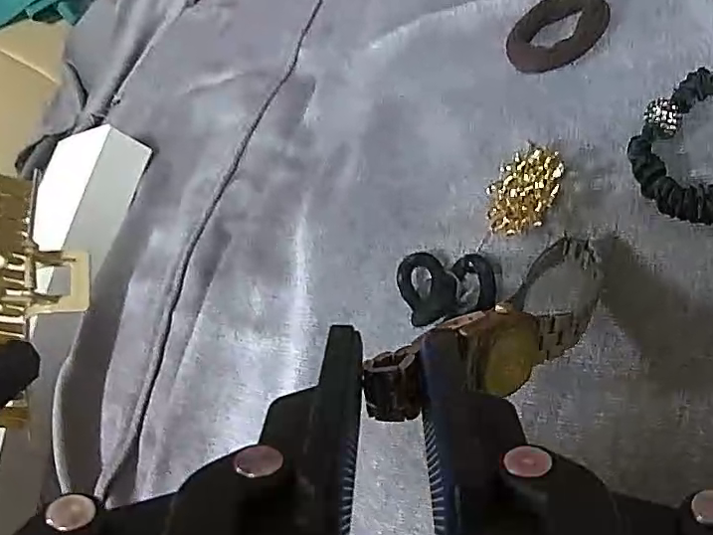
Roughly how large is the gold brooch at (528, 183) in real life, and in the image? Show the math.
True span ≈ 3.7 cm
Endpoints: (498, 235), (549, 148)
Span in pixels = √((549 - 498)² + (235 - 148)²) = 101 px
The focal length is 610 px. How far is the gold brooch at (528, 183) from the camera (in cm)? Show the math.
Distance from the camera = focal length × true span / span in pixels = 610 × 3.7 / 101 = 22.3 cm
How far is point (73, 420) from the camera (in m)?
0.33
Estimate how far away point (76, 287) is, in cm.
21.7
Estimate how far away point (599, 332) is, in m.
0.18
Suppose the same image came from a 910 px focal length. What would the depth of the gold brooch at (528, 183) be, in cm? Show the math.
Distance from the camera = focal length × true span / span in pixels = 910 × 3.7 / 101 = 33.3 cm
